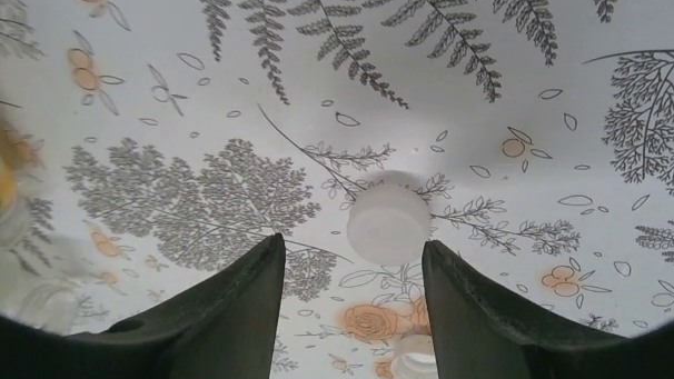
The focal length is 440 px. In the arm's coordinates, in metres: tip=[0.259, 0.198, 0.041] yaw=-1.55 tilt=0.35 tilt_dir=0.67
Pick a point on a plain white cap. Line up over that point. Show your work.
Plain white cap: pixel (387, 222)
Where the gripper would land: (364, 213)
Gap right in the picture: about 0.009 m
Gap up in the picture: about -0.002 m
Picture right, in the arm's axes = (cos(yaw), sin(yaw)) = (cos(-1.55), sin(-1.55)) = (0.021, -1.000)
Picture up, in the arm's axes = (-sin(yaw), cos(yaw)) = (1.000, 0.021)
Move = gap right * picture right + gap up * picture up = 0.009 * (0.021, -1.000) + (-0.002) * (1.000, 0.021) = (-0.002, -0.009) m
New position = tip + move = (0.259, 0.198) + (-0.002, -0.009) = (0.257, 0.189) m
Distance to move = sqrt((-0.002)^2 + (-0.009)^2) = 0.009 m
Lined up already (within 0.02 m)? 0.009 < 0.02, so yes
